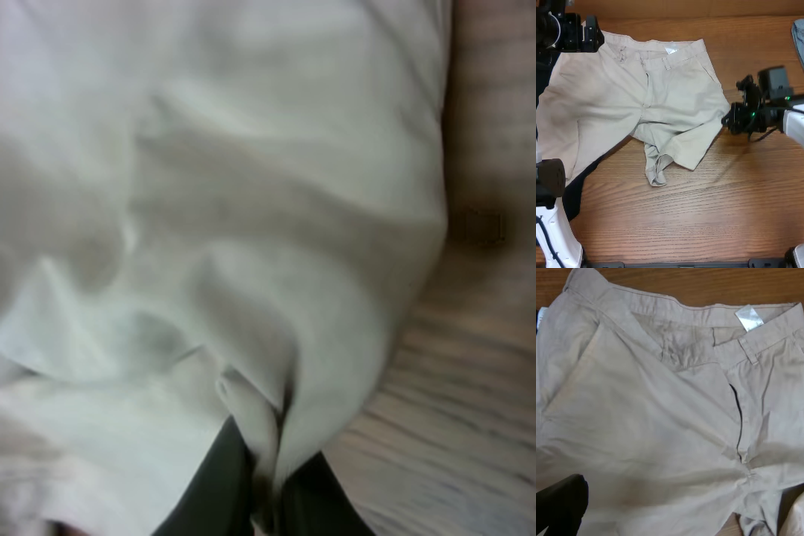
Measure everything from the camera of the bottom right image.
To be in line with the white label located at (749, 319), the fingertips should slide 0.079 m right.
In the wrist view, the vertical jog that puts the tool tip in line with the white label located at (749, 319) is 0.017 m up.
The approach depth from the fingertips to the white label located at (749, 319) is about 0.382 m.
